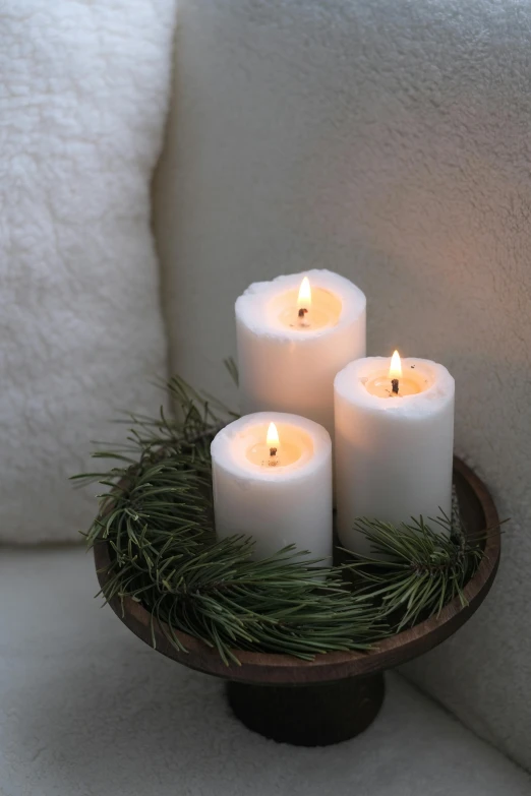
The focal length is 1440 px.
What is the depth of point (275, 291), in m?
0.856
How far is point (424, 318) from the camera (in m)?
0.906
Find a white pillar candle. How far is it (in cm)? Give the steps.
Pixel: (391, 443)
Edge pixels: (366, 553), (397, 354)
Apparent size = sqrt((397 - 366)^2 + (553 - 354)^2) = 201 px
True size ≈ 11.3 cm
Distance from the camera = focal length * true size / apparent size = 1440 * 11.3 / 201 = 81.0 cm
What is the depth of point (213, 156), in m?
1.025
